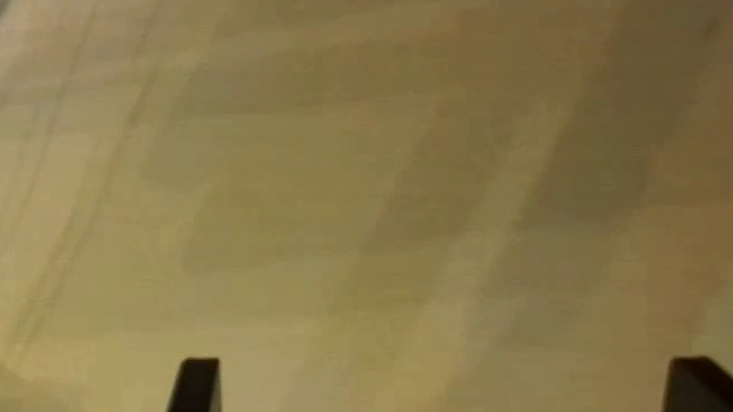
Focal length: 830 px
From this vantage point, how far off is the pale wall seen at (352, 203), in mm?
About 618 mm
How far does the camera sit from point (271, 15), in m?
About 0.664 m
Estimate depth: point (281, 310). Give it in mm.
About 599 mm
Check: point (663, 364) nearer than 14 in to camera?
No
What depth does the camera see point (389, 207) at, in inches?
About 24.2 in
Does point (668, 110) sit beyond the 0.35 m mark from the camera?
Yes
